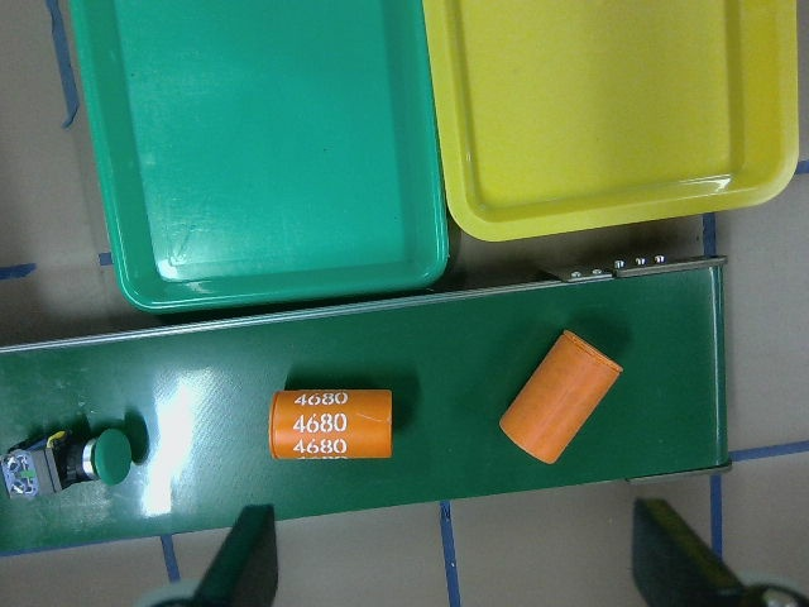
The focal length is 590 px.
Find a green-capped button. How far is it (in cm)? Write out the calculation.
Location: (110, 455)
Endpoints: (111, 429), (111, 484)
Size in pixels = 484 - 429 = 55 px
Real size ~ 3.8 cm
Distance from the camera = focal length * real size / size in pixels = 590 * 3.8 / 55 = 40.8 cm
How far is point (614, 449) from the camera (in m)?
0.43
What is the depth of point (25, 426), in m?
0.42
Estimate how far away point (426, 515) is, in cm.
51.3
